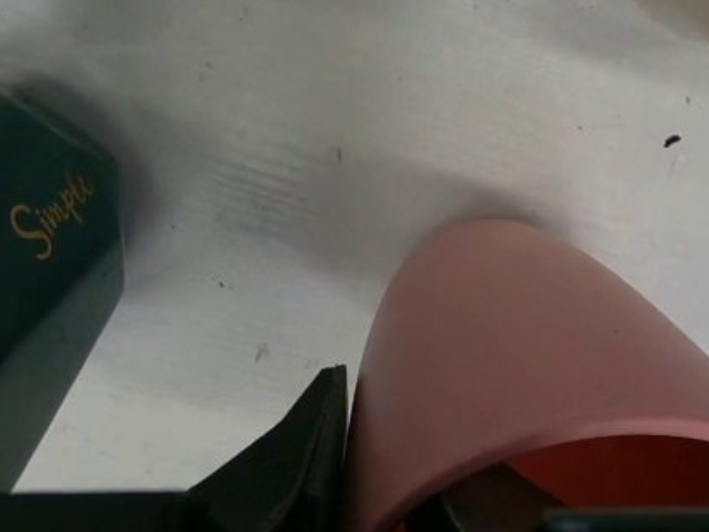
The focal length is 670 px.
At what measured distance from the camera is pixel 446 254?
6.37 inches

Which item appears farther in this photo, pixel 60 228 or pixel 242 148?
pixel 242 148

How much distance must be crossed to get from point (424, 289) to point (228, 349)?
0.082 metres

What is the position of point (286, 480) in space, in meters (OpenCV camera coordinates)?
(-0.008, 0.026, 0.083)

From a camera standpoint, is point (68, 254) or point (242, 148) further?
point (242, 148)

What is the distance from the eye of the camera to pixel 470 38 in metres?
0.161

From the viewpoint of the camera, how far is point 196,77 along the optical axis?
0.168m

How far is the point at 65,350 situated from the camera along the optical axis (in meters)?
0.132

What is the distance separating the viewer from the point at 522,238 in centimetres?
16.1

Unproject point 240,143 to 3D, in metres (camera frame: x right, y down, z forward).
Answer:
(-0.029, -0.032, 0.175)

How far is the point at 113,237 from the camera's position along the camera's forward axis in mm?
154

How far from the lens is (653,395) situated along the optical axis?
0.285 ft

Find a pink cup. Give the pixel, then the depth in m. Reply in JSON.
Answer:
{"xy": [548, 345], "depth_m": 0.102}

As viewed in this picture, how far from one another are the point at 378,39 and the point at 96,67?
7.0 centimetres

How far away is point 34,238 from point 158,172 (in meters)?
0.063

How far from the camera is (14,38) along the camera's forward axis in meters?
0.165

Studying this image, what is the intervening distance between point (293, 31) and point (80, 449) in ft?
0.505

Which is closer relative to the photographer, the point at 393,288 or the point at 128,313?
the point at 393,288
